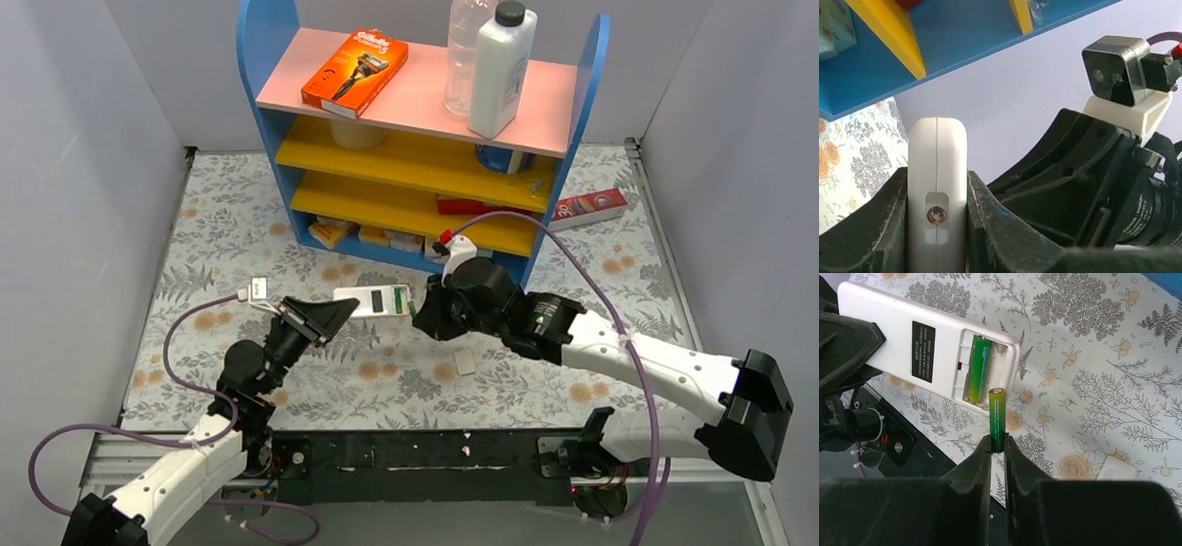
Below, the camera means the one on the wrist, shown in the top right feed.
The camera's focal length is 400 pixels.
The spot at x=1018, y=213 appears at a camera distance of 0.257 m.
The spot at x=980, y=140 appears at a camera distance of 0.842 m.
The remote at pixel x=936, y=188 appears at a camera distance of 0.106 m.
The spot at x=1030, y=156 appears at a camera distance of 0.284 m.
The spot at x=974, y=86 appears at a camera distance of 0.844 m.
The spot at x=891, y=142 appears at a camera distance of 0.701 m.
